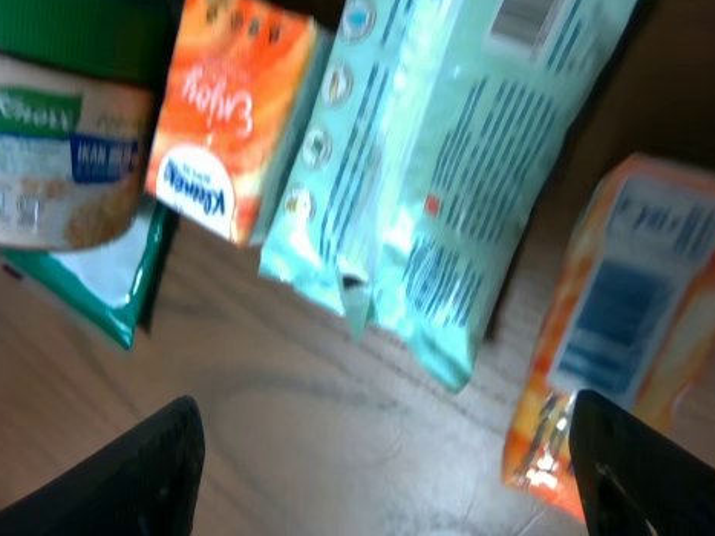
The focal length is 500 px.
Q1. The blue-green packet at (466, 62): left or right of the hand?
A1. Right.

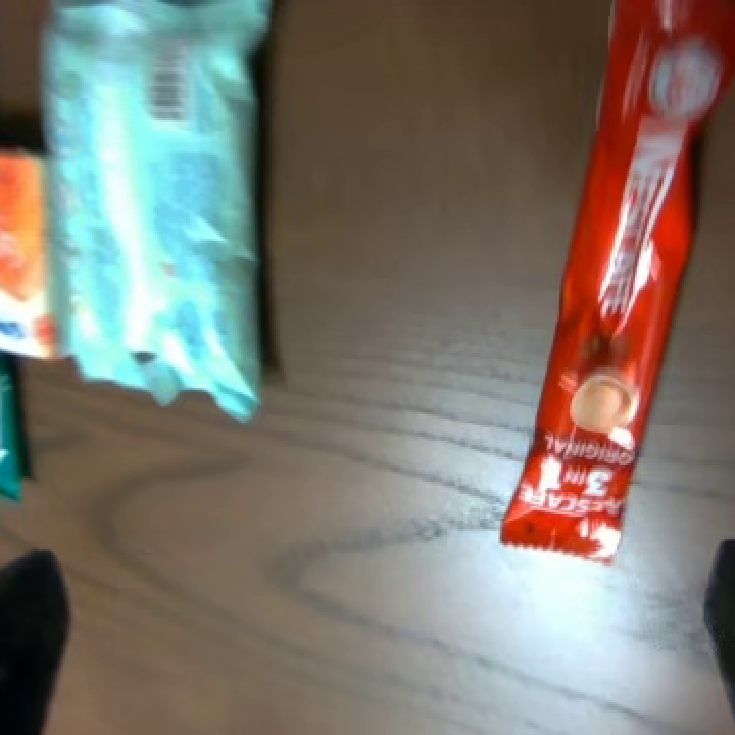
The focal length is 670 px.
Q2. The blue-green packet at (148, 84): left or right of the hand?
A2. Left.

